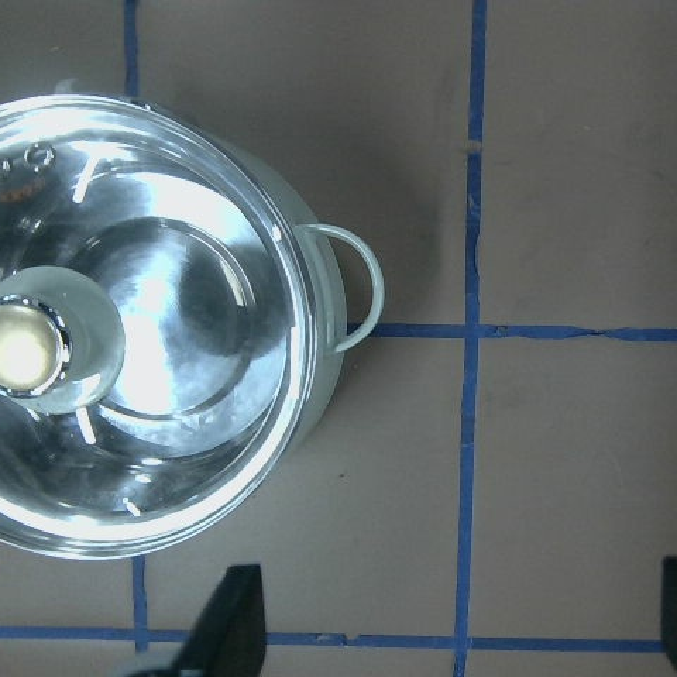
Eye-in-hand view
Q1. How much does the wrist need to advance for the fingertips to be even with the lid at pixel (98, 186)?
A1. About 25.0 centimetres.

Q2. Is the lid at pixel (98, 186) leftwards compared to the claw? Reply YES or NO.
A2. YES.

Q3. For the hand to aim right at the lid at pixel (98, 186), up or down according to its camera?
A3. Up.

